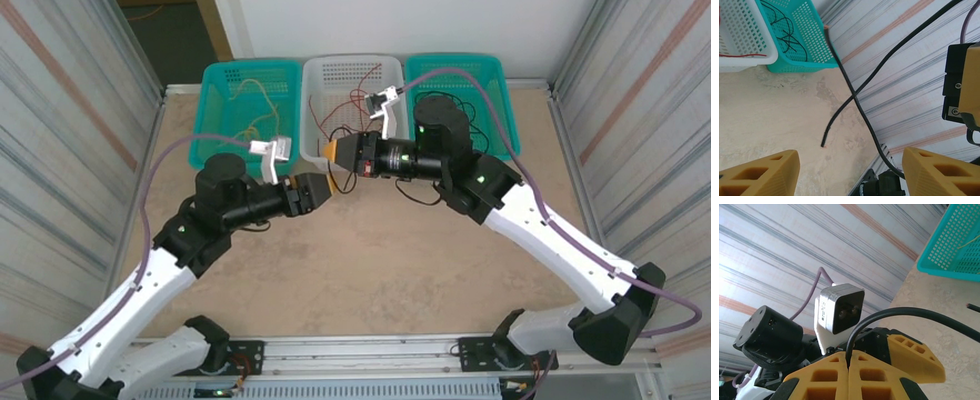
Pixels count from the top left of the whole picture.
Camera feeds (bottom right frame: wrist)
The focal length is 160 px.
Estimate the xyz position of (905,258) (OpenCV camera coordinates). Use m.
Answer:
(0.264, -0.195, 0.737)

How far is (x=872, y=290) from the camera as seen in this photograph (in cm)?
73.5

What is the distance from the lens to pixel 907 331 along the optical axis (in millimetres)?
562

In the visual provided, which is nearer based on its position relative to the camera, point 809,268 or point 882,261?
point 809,268

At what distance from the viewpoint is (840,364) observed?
0.076 m

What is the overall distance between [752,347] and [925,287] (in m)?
0.561

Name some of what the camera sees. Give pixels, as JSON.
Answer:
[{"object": "black cable", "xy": [902, 311]}]

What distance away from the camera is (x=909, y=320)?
0.573 m

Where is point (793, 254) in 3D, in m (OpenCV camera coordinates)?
(-0.205, -0.172, 0.592)

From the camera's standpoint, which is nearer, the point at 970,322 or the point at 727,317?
the point at 970,322

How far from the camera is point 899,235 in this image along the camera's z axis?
69.5 centimetres

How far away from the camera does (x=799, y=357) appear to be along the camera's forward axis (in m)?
0.213

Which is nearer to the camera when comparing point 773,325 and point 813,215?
point 773,325

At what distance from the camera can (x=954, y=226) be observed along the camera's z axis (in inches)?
19.26

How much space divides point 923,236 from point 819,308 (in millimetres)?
742

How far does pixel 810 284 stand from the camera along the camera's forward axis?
0.644 metres

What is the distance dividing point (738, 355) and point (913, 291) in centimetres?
74.9

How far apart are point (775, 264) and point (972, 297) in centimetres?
63.3
